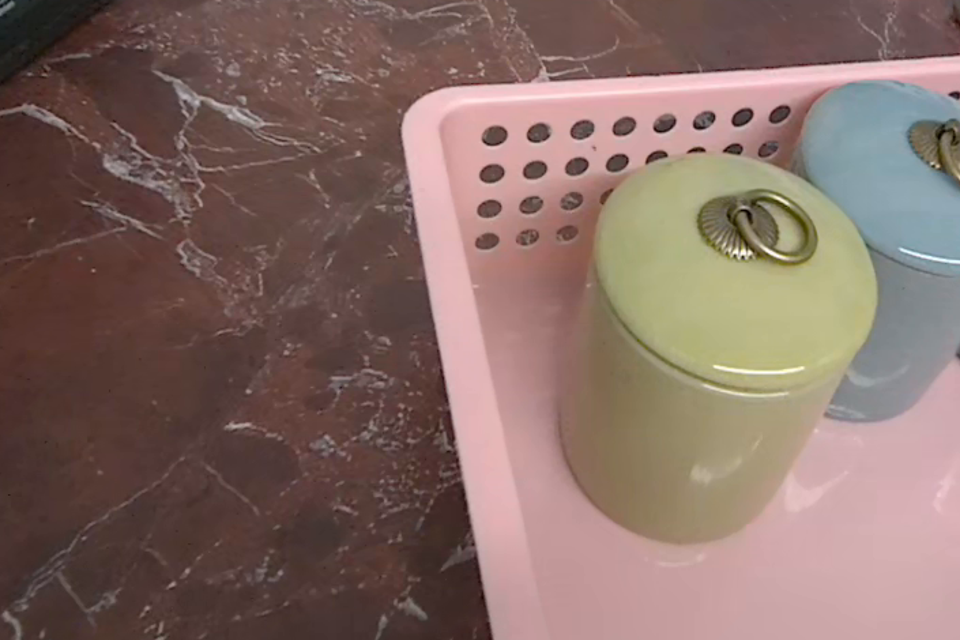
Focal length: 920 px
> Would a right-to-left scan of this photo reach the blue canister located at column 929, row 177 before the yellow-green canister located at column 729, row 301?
yes
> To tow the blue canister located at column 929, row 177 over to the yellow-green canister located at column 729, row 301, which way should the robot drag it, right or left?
left
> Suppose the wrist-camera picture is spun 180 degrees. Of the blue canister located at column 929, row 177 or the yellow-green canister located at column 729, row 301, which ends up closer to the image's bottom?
the blue canister
